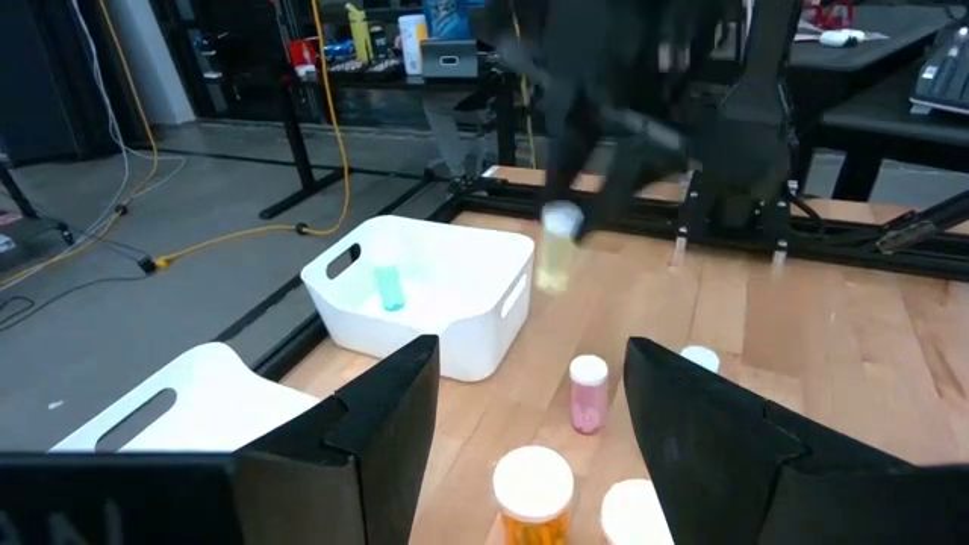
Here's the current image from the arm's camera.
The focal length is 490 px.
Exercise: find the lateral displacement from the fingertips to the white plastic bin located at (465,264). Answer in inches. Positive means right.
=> -1.5
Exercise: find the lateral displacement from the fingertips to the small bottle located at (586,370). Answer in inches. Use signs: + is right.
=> 2.4
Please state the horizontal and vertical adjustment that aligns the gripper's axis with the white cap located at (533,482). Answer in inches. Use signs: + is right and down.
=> (0.6, 5.9)
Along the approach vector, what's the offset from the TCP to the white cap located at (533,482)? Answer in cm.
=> 12.7
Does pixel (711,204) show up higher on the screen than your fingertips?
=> Yes.
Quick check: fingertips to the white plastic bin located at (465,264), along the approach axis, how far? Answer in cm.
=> 40.3
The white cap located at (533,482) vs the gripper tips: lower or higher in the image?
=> Lower.
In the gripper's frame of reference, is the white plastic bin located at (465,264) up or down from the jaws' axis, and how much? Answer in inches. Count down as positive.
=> 4.3
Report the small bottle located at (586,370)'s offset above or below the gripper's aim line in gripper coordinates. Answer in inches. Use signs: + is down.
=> 5.1
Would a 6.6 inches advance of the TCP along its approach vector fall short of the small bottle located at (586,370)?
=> Yes.
